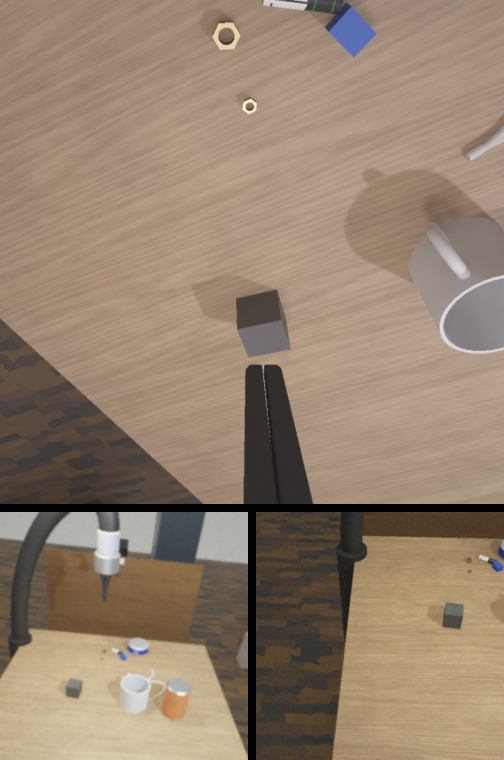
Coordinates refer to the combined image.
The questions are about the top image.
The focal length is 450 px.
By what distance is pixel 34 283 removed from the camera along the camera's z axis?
0.429m

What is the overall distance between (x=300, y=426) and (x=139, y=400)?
0.692 feet

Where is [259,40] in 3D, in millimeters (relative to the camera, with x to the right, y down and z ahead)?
(5, -144, 310)

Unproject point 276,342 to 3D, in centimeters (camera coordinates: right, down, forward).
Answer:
(2.3, 8.5, 43.3)

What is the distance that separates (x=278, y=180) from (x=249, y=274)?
10.3 cm

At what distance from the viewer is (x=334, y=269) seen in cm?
43.7

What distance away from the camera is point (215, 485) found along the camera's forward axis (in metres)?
0.684

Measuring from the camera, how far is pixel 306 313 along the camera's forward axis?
1.546ft

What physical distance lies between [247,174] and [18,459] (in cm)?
228.3

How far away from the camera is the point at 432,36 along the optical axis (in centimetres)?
31.6

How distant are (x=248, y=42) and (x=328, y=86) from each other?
0.217 ft

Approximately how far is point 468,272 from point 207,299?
232 millimetres

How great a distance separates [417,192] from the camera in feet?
1.278

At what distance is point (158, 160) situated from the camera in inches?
14.14

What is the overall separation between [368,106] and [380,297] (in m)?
0.198

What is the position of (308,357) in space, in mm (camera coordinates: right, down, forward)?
(63, 119, 513)

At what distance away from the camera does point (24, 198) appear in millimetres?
372

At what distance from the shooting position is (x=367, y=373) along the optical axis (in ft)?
1.752
